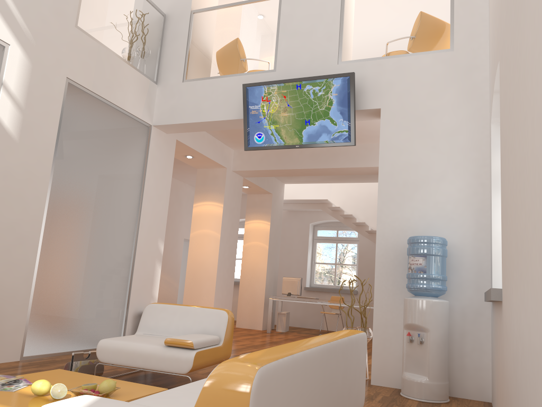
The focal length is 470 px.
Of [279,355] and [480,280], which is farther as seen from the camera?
[480,280]

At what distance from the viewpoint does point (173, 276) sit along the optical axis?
1161cm

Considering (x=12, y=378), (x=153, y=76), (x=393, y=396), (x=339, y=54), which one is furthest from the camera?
(x=153, y=76)

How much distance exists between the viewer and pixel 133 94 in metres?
6.19

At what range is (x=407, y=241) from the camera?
4.94m

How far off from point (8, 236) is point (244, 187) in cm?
592

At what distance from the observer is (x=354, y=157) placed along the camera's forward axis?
792 cm

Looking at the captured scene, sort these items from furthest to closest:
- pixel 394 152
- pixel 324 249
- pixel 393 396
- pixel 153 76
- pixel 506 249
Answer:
1. pixel 324 249
2. pixel 153 76
3. pixel 394 152
4. pixel 393 396
5. pixel 506 249

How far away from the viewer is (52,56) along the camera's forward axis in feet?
16.3

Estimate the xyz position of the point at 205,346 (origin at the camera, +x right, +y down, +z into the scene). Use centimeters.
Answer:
(-55, 120, 394)

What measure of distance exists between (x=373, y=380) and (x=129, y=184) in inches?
150

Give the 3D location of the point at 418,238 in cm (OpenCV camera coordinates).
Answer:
(142, 33, 449)

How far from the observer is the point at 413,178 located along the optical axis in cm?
504

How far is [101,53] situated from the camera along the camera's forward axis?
5638mm

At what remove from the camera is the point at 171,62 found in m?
6.65

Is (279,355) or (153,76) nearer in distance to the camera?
(279,355)

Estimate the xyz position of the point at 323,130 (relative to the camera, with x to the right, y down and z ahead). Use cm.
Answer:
(60, -85, 544)

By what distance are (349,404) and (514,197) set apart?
1.40 m

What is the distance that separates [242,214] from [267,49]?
727cm

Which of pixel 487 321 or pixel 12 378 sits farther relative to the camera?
pixel 487 321

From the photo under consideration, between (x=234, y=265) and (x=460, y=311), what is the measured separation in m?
4.97

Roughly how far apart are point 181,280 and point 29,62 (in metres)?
8.89

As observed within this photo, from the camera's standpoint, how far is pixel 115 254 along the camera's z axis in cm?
589
